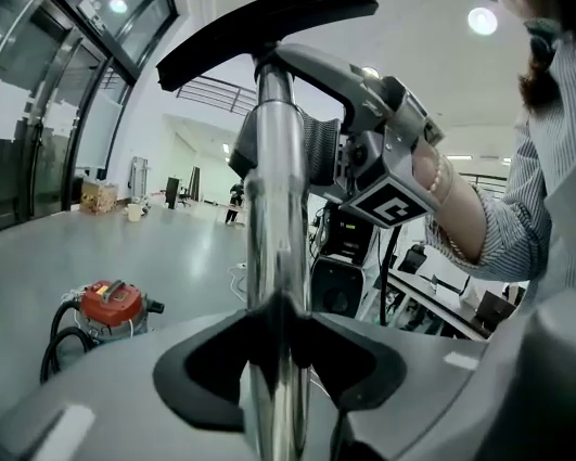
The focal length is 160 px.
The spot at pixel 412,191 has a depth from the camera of 10 cm.
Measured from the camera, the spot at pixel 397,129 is 11 cm away.
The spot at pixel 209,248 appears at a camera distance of 234 cm.
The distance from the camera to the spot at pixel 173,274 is 137 cm.
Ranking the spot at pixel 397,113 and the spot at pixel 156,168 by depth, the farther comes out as the spot at pixel 156,168.
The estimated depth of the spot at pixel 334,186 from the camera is 14 cm.
